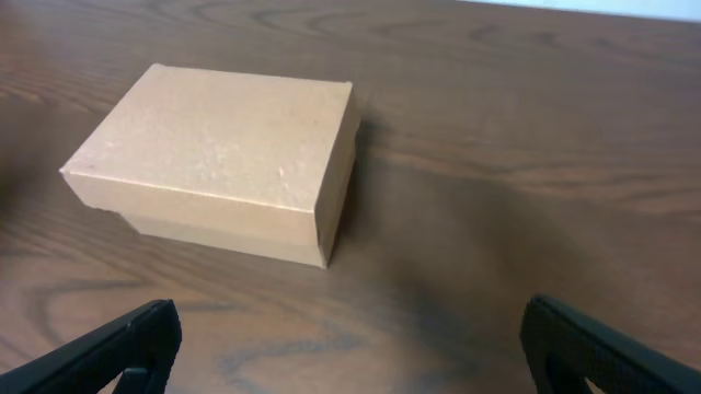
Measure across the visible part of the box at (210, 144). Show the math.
Physical span ≈ 15.3 cm
Endpoints: (193, 240), (224, 72)
Span in the image = √((224 − 193)² + (240 − 72)²) = 171 px
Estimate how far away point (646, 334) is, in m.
0.276
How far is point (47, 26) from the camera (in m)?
0.560
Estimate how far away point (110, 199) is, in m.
0.269
